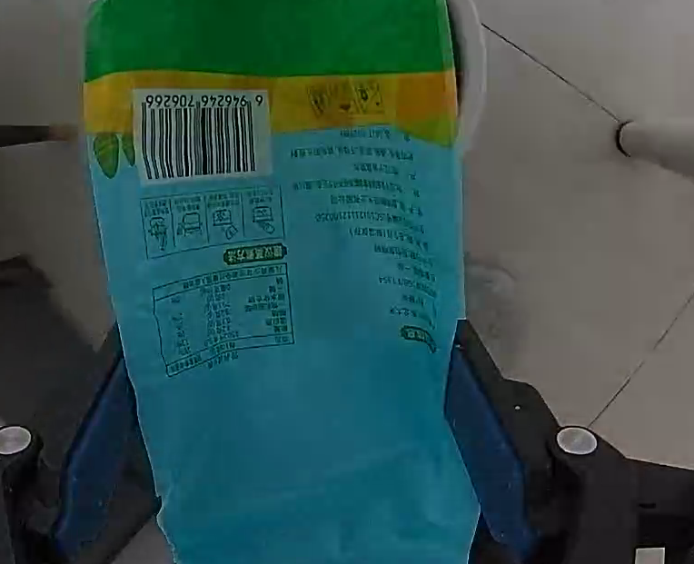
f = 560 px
Question: Point x=628, y=72 — depth? Tell me briefly.
Answer: 53.1 centimetres, roughly.

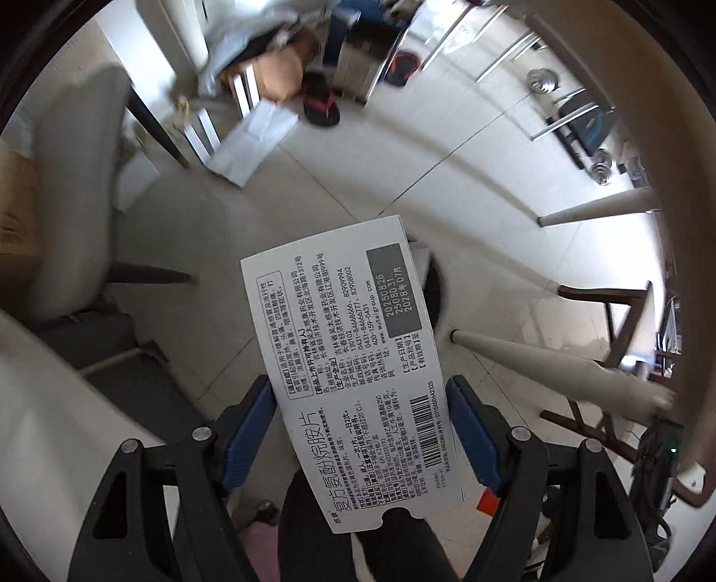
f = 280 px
Question: Point x=171, y=256 — depth? Tell me briefly.
Answer: 56.7 centimetres, roughly.

